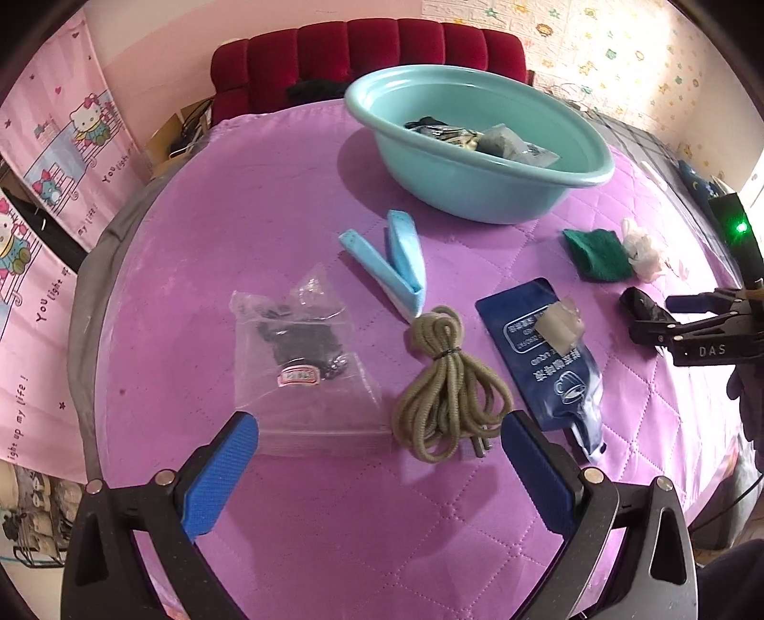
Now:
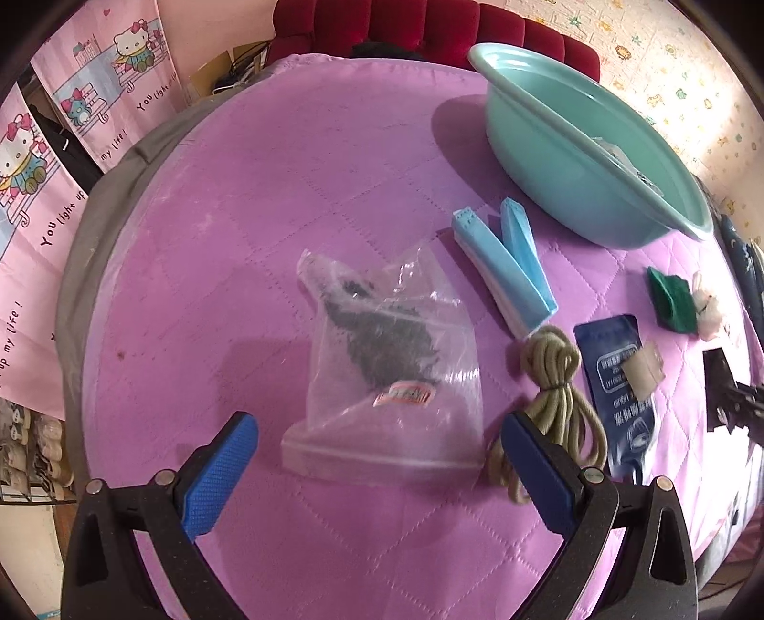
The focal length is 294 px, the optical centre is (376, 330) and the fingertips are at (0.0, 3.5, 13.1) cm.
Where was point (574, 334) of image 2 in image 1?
[475, 308]
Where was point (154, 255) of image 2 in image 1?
[136, 314]
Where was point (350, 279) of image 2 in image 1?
[266, 305]
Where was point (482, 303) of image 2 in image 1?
[378, 302]
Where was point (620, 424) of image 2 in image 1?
[542, 380]
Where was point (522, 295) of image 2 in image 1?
[394, 287]
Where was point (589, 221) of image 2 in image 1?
[478, 207]
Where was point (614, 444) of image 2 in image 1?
[540, 400]
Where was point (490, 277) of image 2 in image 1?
[378, 280]
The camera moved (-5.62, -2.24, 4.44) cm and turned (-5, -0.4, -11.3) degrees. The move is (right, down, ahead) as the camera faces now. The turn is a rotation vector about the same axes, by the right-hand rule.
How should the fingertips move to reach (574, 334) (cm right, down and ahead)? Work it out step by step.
Match in image 1: (475, 308)
Lens distortion: too large to triangulate
Depth by eye ≈ 17.1 cm
Right of the camera ≈ 13.7 cm
Down from the camera ≈ 0.3 cm
Offset = (right, down, depth) - fingertips = (13.7, 0.3, 17.1) - (0.0, 3.5, 13.1) = (13.7, -3.2, 4.0) cm
If I closed now, would that point be between the fingertips? no
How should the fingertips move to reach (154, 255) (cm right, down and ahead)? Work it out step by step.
Match in image 1: (136, 314)
Lens distortion: too large to triangulate
Depth by eye ≈ 16.5 cm
Right of the camera ≈ -16.3 cm
Down from the camera ≈ -5.4 cm
Offset = (right, down, depth) - fingertips = (-16.3, -5.4, 16.5) - (0.0, 3.5, 13.1) = (-16.3, -8.9, 3.4) cm
If I closed now, would that point be between the fingertips? no
